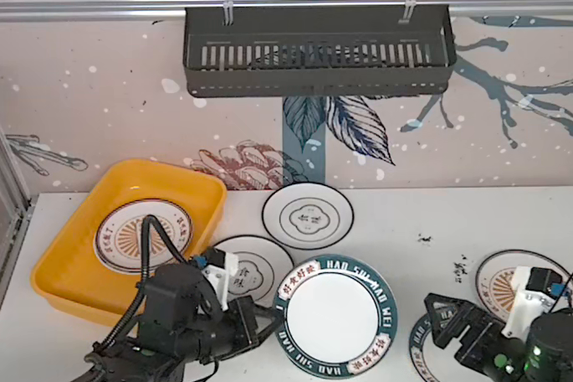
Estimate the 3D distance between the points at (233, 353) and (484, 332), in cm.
31.4
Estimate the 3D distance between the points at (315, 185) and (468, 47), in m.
0.383
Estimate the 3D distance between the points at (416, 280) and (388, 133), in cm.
28.9
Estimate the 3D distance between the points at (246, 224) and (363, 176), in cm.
26.6
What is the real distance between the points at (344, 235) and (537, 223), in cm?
38.5
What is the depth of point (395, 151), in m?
1.203
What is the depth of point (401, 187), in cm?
124.3
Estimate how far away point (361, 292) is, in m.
0.887
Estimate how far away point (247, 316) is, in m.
0.770
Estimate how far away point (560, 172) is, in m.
1.225
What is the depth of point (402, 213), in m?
1.193
